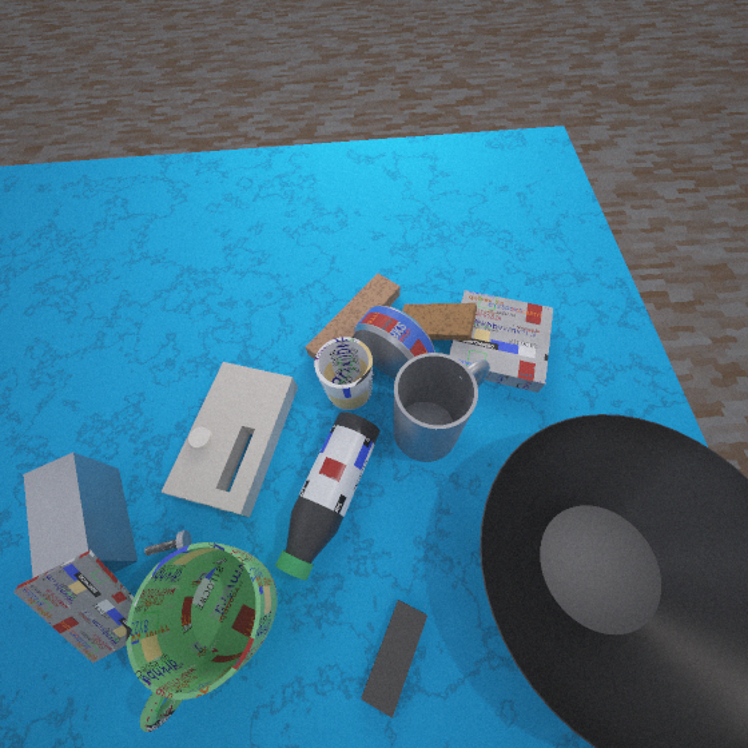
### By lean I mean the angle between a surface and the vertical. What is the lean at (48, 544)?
About 90°.

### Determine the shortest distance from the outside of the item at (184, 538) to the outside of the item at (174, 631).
About 2.1 cm.

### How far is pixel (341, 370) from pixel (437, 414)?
About 11.7 cm.

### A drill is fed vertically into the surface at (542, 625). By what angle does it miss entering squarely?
About 42°.

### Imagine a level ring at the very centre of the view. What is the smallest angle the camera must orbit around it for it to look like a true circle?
About 26°.

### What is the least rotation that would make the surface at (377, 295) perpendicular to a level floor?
About 90°.

